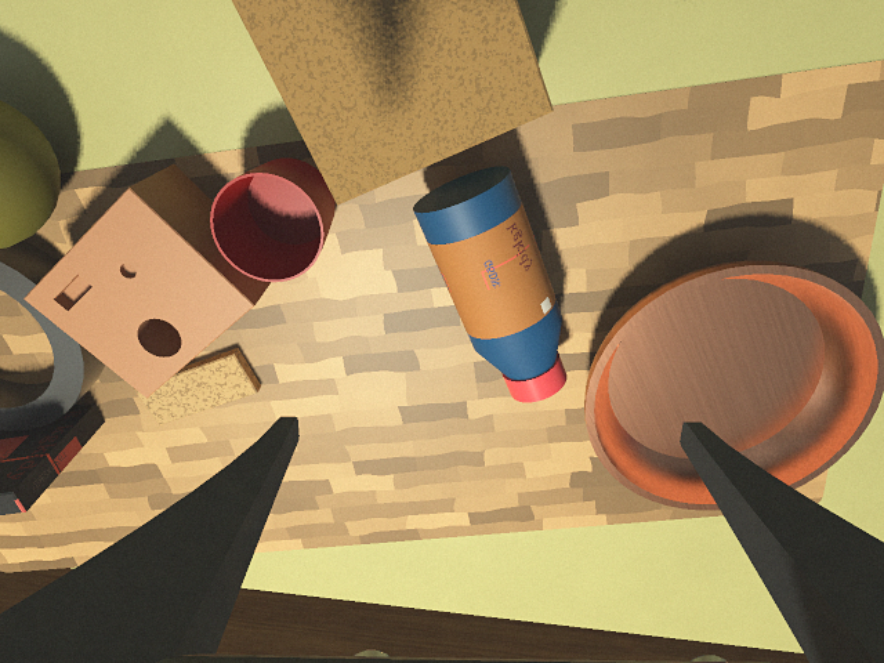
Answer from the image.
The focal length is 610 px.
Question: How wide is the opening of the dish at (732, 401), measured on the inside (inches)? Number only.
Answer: 5

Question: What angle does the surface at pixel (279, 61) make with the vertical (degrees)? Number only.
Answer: 90

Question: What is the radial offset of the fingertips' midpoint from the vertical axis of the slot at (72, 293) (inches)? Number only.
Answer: 7

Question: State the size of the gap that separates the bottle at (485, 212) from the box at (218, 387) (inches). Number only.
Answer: 5

